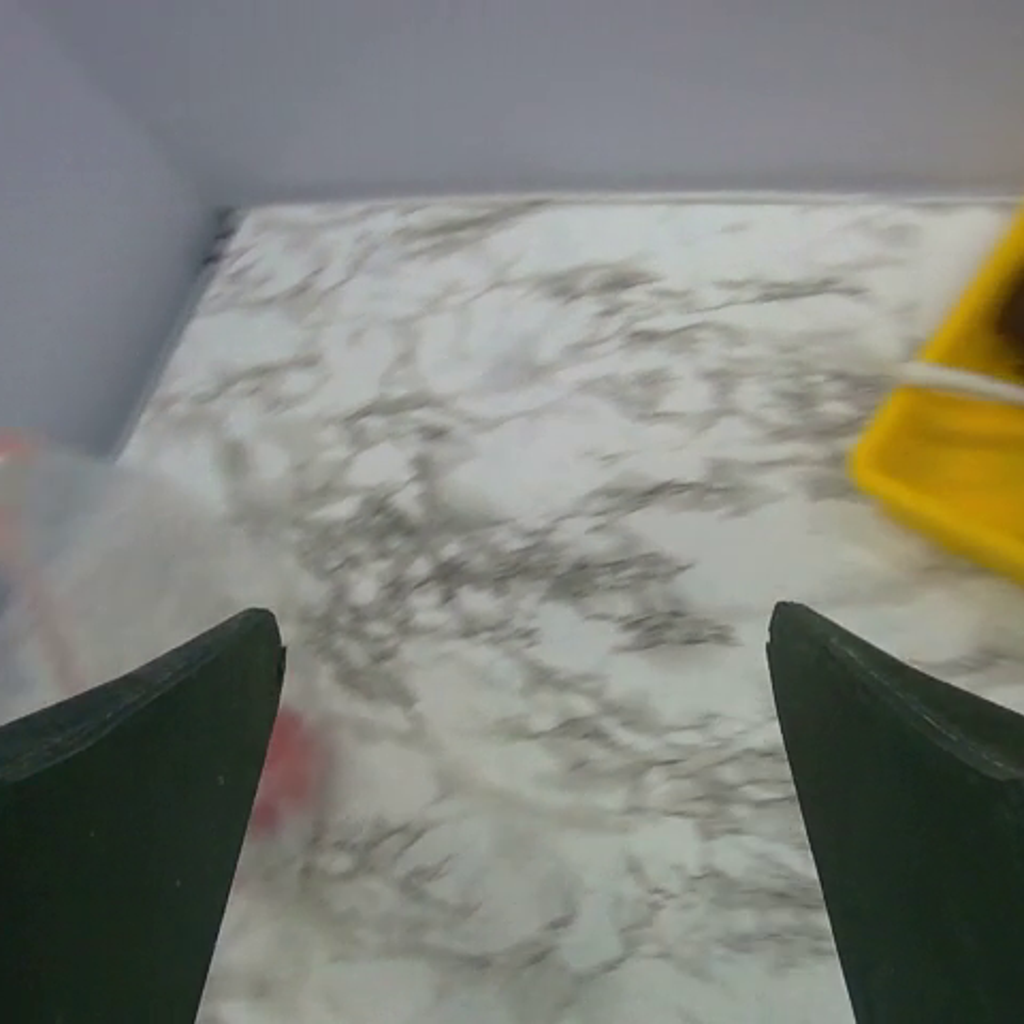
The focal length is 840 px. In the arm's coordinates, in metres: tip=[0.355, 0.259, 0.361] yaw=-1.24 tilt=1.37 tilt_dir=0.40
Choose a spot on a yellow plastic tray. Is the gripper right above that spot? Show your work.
Yellow plastic tray: at (999, 481)
Where the gripper would land: (753, 847)
Gap right in the picture: about 0.161 m
Gap up in the picture: about 0.184 m
Picture right, in the arm's axes = (cos(yaw), sin(yaw)) = (cos(-1.24), sin(-1.24)) = (0.325, -0.946)
Picture up, in the arm's axes = (-sin(yaw), cos(yaw)) = (0.946, 0.325)
Move = gap right * picture right + gap up * picture up = 0.161 * (0.325, -0.946) + 0.184 * (0.946, 0.325) = (0.226, -0.093) m
New position = tip + move = (0.355, 0.259) + (0.226, -0.093) = (0.581, 0.166) m
Length of the move = sqrt(0.226^2 + (-0.093)^2) = 0.244 m
Lined up (within 0.02 m)? 0.244 >= 0.02, so no
